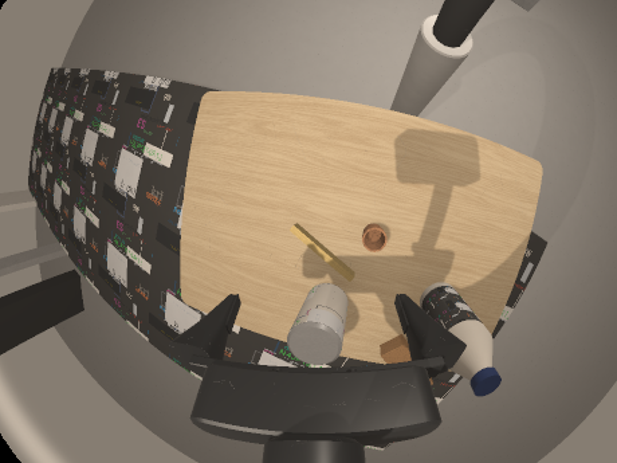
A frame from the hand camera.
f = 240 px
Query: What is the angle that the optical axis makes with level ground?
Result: about 74°
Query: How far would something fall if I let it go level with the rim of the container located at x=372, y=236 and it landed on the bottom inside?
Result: about 43 millimeters
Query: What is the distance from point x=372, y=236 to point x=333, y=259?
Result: about 65 millimeters
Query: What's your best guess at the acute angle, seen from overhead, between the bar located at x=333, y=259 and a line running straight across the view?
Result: about 39°
